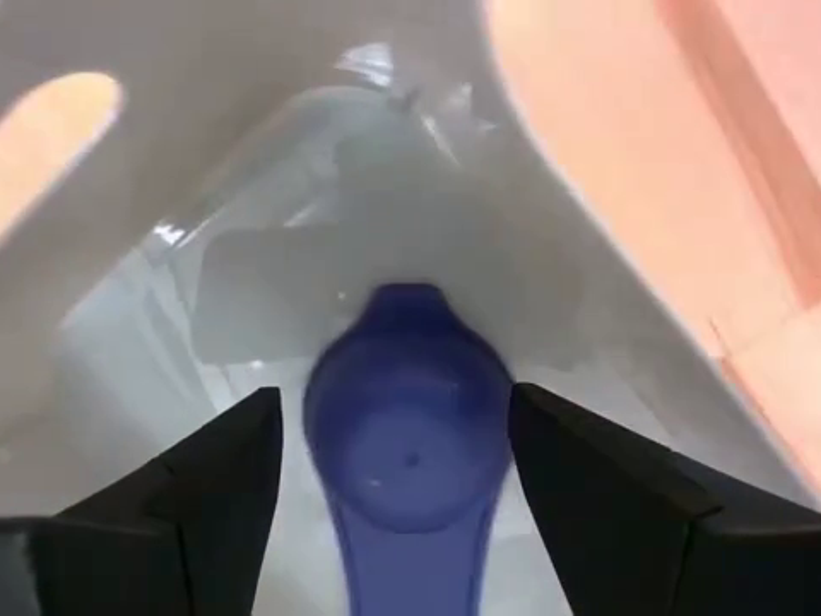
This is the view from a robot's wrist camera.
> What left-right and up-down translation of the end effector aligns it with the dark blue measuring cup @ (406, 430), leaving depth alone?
Move the gripper 0.3cm to the right and 0.9cm down.
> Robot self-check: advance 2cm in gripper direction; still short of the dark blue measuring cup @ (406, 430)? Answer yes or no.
no
